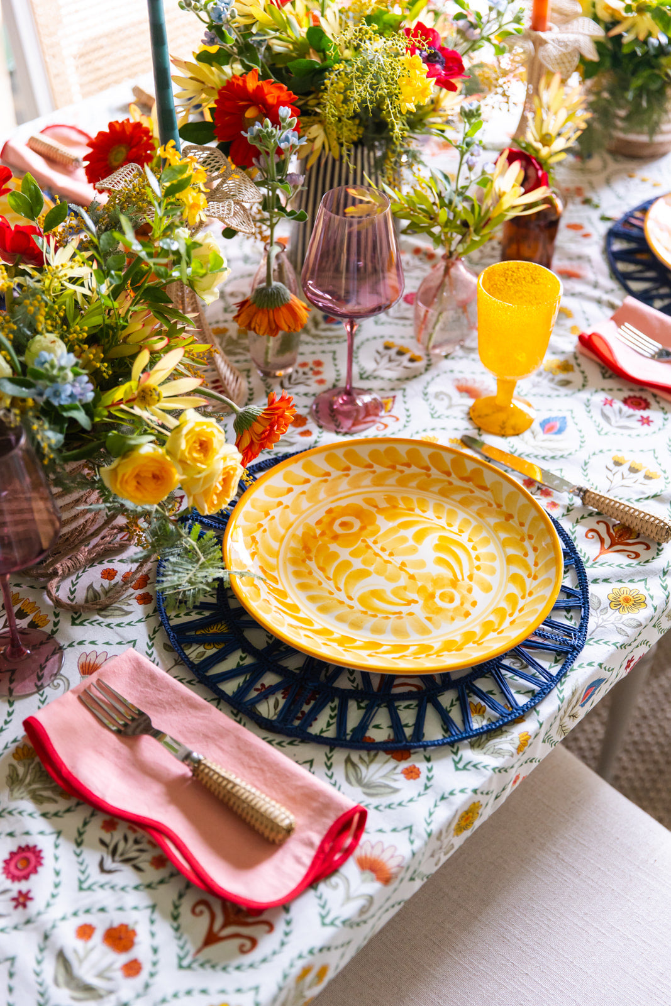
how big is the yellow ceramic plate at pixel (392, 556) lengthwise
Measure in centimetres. About 29.2cm
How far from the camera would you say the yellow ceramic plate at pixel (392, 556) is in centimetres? About 110.3cm
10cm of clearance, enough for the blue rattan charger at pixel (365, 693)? No
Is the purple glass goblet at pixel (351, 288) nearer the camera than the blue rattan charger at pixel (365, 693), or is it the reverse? The blue rattan charger
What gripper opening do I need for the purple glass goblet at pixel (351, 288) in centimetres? About 8.9cm
